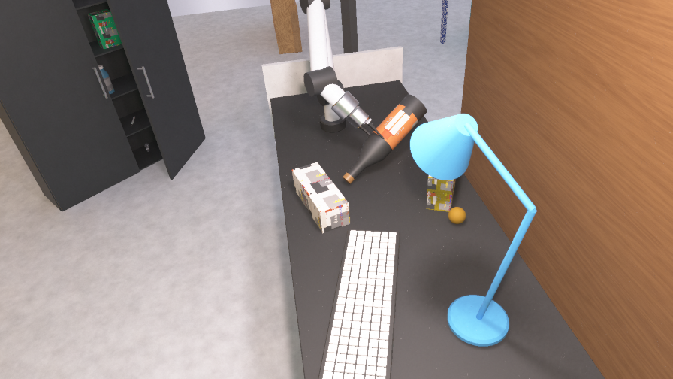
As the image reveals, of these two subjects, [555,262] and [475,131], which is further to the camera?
[555,262]

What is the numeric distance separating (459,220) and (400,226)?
14.3cm

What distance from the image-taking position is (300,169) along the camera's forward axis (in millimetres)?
1272

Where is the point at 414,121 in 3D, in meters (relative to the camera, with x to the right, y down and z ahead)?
(0.221, -0.191, 1.305)

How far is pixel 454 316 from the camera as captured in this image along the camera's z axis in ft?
3.003

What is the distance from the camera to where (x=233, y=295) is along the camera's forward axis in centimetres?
184.5

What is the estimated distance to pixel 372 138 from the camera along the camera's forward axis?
4.230 feet

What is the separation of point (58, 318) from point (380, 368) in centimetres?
153.4

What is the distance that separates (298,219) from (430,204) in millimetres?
345

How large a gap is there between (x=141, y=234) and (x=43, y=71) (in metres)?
0.844

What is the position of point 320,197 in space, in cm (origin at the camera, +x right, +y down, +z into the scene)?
(-4.1, 2.0, 116.6)

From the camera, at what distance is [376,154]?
4.210 ft

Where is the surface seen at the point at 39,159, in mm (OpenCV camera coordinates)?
(-1406, -144, 2196)

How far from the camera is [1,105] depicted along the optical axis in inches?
80.18

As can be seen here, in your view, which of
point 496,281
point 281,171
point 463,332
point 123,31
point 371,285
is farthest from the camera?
point 123,31

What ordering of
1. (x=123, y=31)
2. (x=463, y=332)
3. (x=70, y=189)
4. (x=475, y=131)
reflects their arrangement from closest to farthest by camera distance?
(x=475, y=131)
(x=463, y=332)
(x=123, y=31)
(x=70, y=189)

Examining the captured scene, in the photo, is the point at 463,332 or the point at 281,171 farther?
the point at 281,171

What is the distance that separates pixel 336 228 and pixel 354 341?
1.131 ft

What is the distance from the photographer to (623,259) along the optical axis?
3.717 feet

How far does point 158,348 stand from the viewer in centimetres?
167.3

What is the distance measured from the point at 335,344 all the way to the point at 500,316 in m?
0.327

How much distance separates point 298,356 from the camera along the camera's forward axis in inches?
63.19

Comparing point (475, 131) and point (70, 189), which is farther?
point (70, 189)
